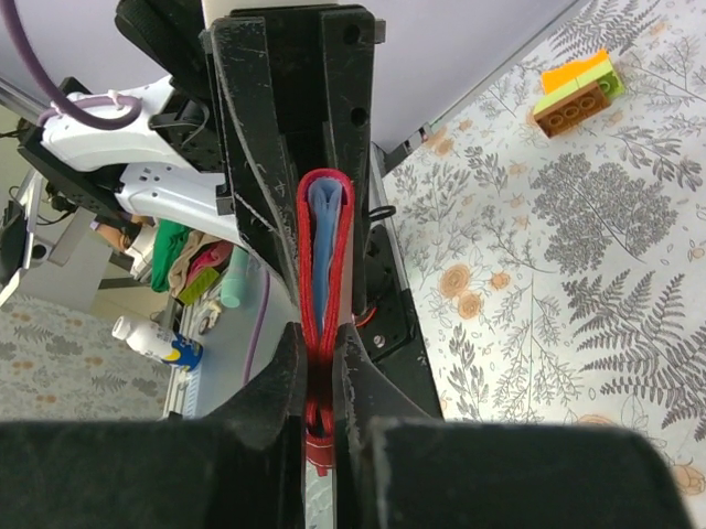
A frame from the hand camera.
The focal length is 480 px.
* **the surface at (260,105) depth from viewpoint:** 18.9 cm
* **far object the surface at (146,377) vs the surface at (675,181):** The surface at (146,377)
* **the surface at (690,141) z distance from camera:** 41.2 cm
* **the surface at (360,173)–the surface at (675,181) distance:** 33.5 cm
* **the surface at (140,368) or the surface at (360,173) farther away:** The surface at (140,368)
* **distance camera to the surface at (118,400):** 215.3 cm
